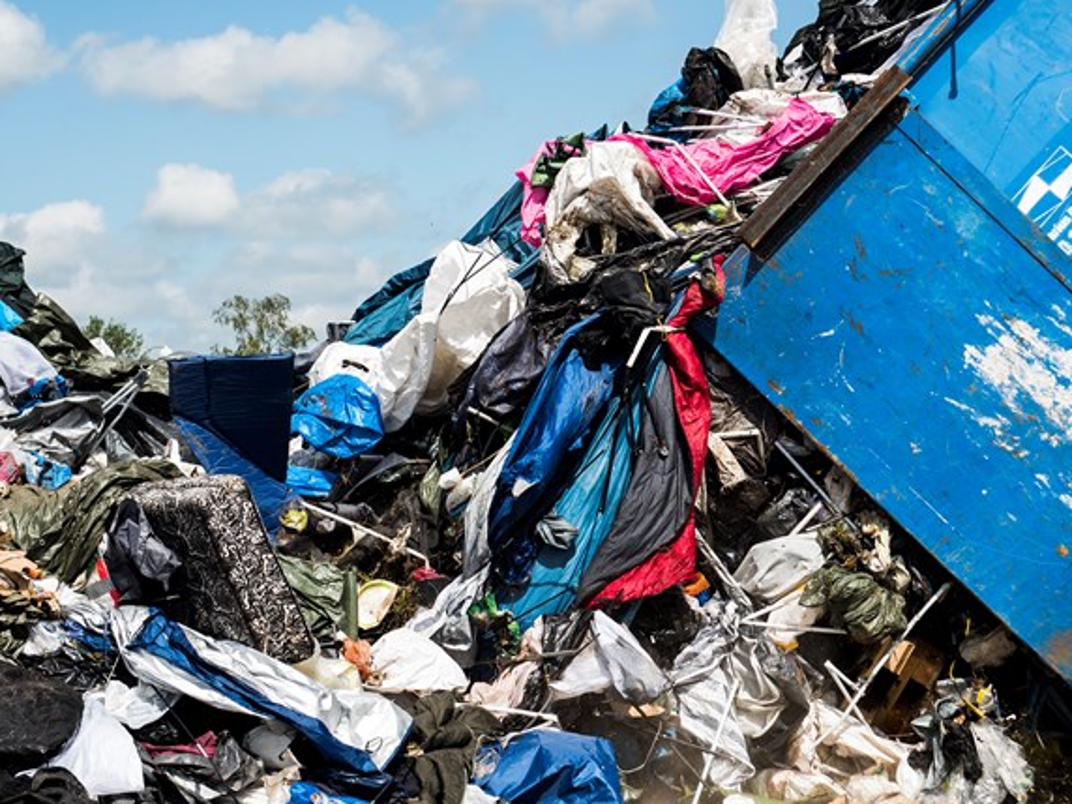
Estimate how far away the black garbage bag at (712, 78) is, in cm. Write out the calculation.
Edges: (681, 78), (741, 78)
Physical size: about 29.1 cm
Apparent size = 741 - 681 = 60 px
Focal length: about 1640 px
Depth = focal length * physical size / apparent size = 1640 * 29.1 / 60 = 795.4 cm
